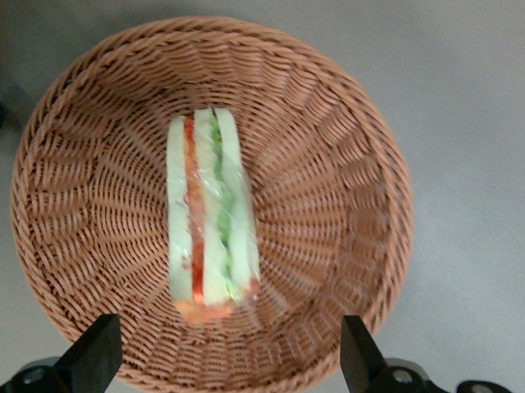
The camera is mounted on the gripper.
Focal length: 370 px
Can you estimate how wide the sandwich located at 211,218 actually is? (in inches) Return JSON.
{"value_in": 2.1}

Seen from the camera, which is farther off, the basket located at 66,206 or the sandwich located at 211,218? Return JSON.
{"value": "basket"}

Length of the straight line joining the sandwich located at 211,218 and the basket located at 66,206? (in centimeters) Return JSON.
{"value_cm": 14.9}

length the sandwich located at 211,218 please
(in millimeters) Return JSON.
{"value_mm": 148}

